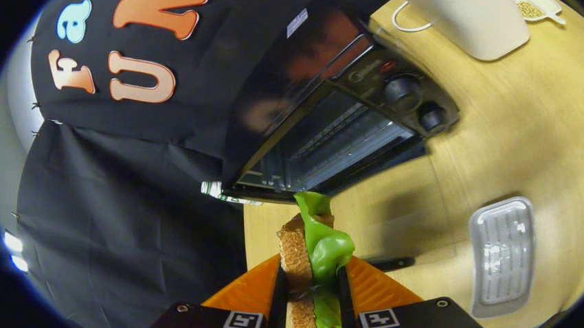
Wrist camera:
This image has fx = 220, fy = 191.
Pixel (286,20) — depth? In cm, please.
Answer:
About 48.0 cm from the camera.
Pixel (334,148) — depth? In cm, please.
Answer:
About 38.7 cm from the camera.
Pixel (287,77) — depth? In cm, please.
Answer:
About 23.8 cm from the camera.
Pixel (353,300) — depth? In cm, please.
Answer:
About 8.0 cm from the camera.
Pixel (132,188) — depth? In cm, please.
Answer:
About 84.2 cm from the camera.
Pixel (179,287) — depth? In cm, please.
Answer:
About 77.2 cm from the camera.
